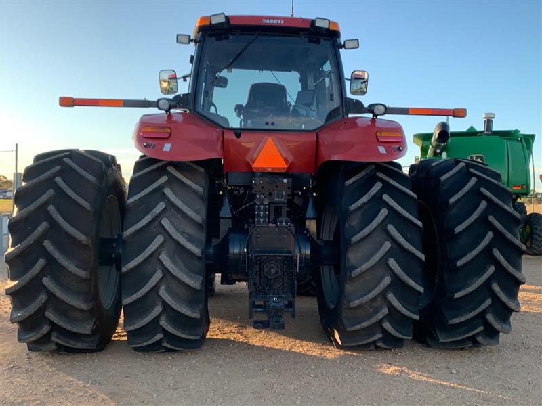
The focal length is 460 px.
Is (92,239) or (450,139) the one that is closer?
(92,239)

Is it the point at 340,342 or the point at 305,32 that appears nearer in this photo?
the point at 340,342

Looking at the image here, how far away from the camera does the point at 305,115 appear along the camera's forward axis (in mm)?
3879

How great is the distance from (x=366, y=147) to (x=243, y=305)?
9.26ft

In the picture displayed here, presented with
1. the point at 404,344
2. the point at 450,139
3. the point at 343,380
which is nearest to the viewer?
the point at 343,380

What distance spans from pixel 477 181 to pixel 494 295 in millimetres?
871

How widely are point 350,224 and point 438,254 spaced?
982mm

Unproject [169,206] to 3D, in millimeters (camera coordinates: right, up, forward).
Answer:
(-697, -21, 3119)

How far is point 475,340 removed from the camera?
3.55m

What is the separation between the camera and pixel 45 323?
312 centimetres

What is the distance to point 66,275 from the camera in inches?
121

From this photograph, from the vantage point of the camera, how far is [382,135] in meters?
3.31

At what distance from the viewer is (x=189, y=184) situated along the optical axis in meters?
3.20

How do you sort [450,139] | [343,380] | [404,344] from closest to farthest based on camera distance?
[343,380]
[404,344]
[450,139]

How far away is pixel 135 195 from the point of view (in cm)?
315

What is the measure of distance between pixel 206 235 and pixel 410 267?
151 cm

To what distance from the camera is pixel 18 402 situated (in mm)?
2604

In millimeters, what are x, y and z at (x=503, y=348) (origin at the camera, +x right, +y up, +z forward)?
(1885, -1186, 3705)

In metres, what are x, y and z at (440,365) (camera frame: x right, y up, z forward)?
(1.22, -1.17, 3.29)

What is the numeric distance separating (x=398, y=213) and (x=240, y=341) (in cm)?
171

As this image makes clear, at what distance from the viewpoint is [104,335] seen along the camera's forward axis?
3.44m

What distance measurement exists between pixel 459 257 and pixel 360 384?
1240 millimetres

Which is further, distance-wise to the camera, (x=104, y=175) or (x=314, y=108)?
(x=314, y=108)
